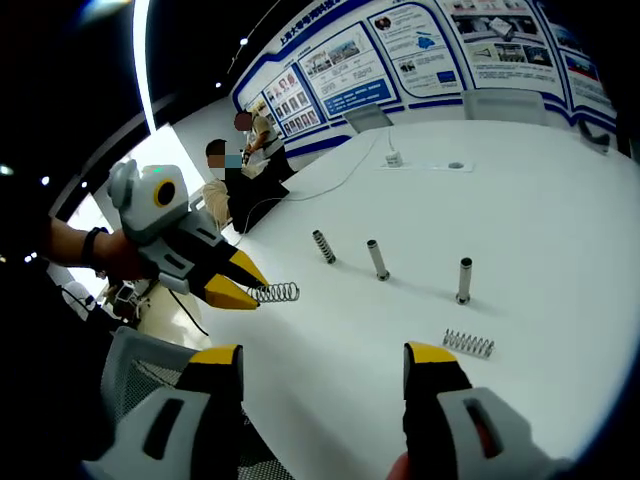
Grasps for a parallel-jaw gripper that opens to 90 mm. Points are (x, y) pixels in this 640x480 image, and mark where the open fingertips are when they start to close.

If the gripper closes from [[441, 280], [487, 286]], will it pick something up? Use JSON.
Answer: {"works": true}

